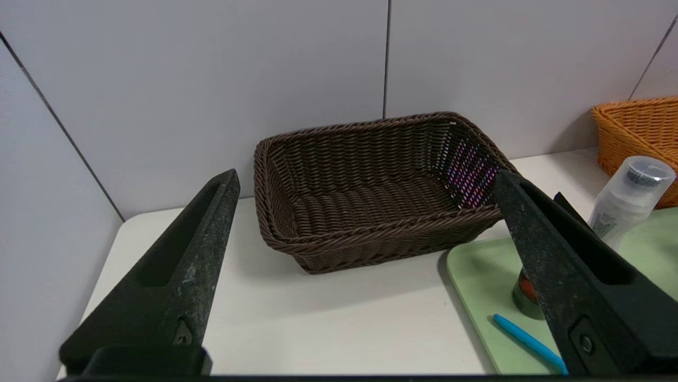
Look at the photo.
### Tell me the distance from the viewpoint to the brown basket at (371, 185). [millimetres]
519 mm

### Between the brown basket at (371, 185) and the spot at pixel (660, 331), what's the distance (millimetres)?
458 mm

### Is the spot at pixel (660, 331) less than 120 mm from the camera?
Yes

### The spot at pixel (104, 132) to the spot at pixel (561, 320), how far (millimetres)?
493 mm

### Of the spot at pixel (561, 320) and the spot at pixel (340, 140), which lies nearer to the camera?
The spot at pixel (561, 320)

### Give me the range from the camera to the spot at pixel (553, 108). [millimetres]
520 mm

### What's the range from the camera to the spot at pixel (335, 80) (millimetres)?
432 mm

